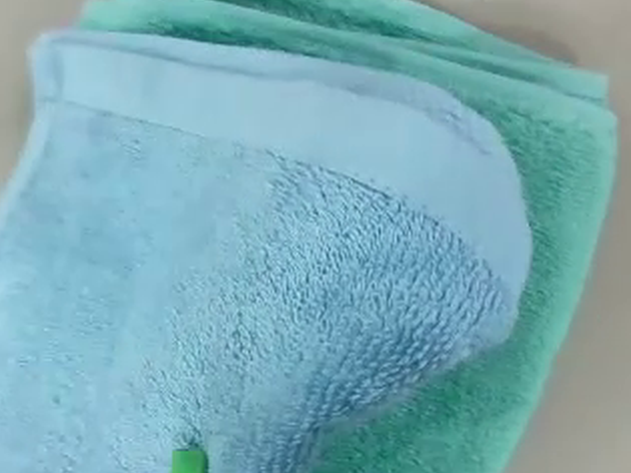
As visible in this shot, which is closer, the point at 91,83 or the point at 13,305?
the point at 13,305

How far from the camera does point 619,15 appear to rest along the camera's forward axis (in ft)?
0.721

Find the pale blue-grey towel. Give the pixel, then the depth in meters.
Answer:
[237,315], 0.146 meters

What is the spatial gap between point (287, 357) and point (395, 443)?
0.094 meters

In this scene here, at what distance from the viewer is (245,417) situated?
13.7 centimetres

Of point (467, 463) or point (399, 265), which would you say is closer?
point (399, 265)

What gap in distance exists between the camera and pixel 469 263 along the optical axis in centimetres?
14.1

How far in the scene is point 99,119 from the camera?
0.695 feet

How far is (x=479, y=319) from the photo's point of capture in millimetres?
145

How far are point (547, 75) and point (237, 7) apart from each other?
0.095 m

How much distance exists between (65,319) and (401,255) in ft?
0.315

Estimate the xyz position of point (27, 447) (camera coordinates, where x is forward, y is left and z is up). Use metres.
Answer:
(0.182, 0.078, -0.058)

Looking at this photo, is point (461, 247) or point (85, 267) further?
point (85, 267)

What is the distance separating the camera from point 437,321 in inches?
5.49

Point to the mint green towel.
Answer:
(537,297)

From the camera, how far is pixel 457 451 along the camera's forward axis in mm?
218

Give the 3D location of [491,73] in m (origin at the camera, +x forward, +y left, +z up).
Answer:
(0.208, -0.052, 0.048)

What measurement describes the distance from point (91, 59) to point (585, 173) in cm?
15.1

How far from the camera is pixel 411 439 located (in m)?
0.218
